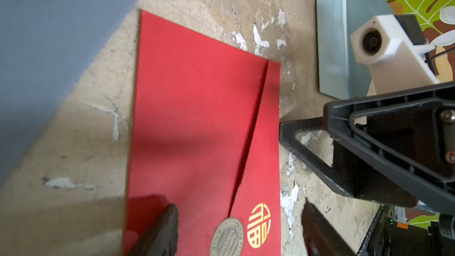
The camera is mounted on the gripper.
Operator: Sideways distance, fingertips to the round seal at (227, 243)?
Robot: 9 millimeters left
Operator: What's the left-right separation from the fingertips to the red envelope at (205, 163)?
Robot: 20 millimeters left
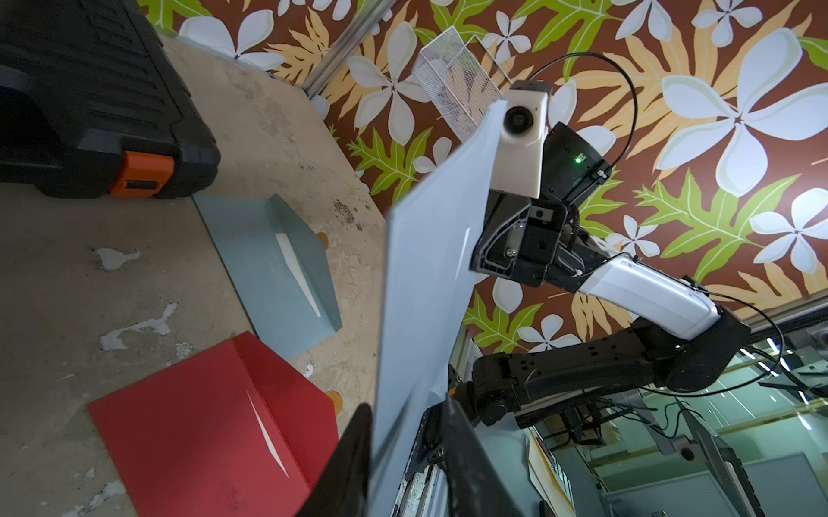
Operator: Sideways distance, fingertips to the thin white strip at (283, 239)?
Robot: 191 millimeters left
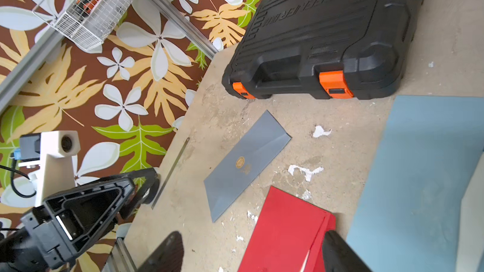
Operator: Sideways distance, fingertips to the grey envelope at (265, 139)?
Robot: 26 millimeters right
